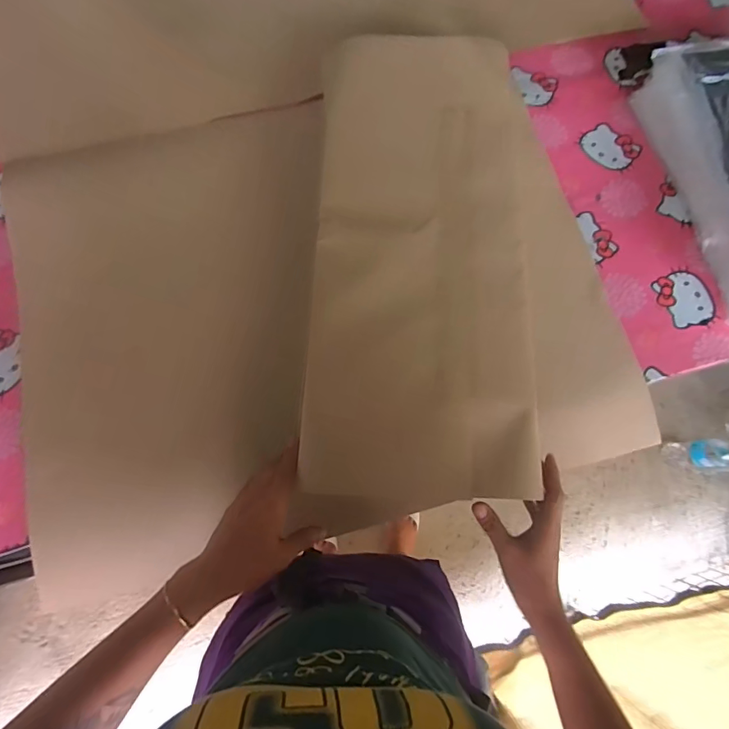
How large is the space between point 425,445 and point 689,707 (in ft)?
2.951

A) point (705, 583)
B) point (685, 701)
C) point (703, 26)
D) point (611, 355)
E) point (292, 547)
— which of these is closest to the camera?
point (292, 547)

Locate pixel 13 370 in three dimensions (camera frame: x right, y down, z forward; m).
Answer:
(-0.450, 0.008, 0.550)

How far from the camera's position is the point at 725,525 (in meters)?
1.434

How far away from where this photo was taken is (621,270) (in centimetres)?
60.6

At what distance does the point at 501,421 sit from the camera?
47.1 centimetres

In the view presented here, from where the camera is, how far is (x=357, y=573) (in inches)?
23.01

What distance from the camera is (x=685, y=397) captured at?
145.2 centimetres

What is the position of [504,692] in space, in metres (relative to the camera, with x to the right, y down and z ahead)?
(0.306, 0.719, 0.939)

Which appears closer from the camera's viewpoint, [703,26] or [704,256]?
[704,256]

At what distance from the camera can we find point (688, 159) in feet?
2.049

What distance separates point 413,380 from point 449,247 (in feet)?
0.581

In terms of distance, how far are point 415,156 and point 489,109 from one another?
0.127 meters

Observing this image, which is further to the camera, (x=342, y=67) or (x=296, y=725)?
(x=342, y=67)

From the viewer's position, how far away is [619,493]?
4.677 ft

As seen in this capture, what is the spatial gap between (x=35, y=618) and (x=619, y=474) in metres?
1.898

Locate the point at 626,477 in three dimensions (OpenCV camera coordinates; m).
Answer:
(0.878, 0.379, 1.435)

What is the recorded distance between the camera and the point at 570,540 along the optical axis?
1.399 metres

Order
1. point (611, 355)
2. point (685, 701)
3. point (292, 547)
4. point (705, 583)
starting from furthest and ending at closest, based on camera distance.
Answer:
point (705, 583) → point (685, 701) → point (611, 355) → point (292, 547)

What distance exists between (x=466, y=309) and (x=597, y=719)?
40.3 centimetres

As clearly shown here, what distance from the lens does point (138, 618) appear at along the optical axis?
375 millimetres

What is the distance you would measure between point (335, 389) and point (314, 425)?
4.7 centimetres

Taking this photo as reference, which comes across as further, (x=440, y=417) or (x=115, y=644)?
(x=440, y=417)
